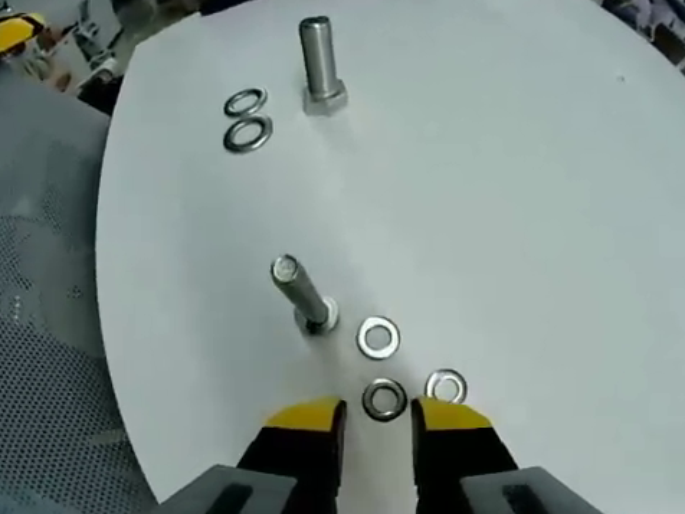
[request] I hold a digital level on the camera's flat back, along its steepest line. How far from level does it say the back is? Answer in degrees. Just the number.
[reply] 24
